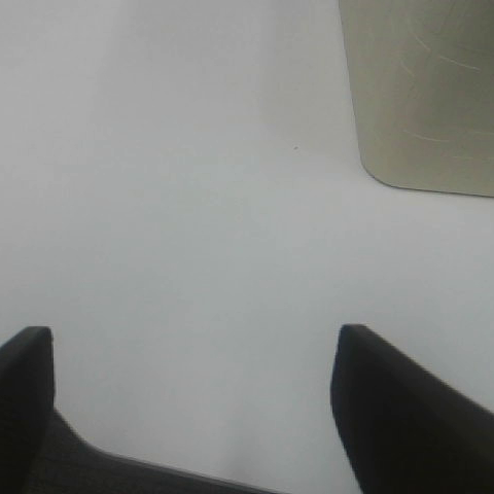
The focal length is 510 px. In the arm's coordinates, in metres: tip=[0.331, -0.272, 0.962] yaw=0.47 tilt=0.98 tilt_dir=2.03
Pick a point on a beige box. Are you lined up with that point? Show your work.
Beige box: pixel (440, 93)
Where the gripper would land if lowered straight down: below the picture
Gap right in the picture ≈ 0.155 m
Gap up in the picture ≈ 0.205 m
Picture right, in the arm's axes = (cos(yaw), sin(yaw)) = (cos(0.47), sin(0.47)) = (0.892, 0.453)
Picture up, in the arm's axes = (-sin(yaw), cos(yaw)) = (-0.453, 0.892)
Move = gap right × picture right + gap up × picture up = 0.155 × (0.892, 0.453) + 0.205 × (-0.453, 0.892) = (0.045, 0.253) m
Target = tip + move = (0.331, -0.272) + (0.045, 0.253) = (0.376, -0.019) m
Distance to move = √(0.045² + 0.253²) = 0.257 m
Lined up (within 0.02 m)? 0.257 ≥ 0.02, so no
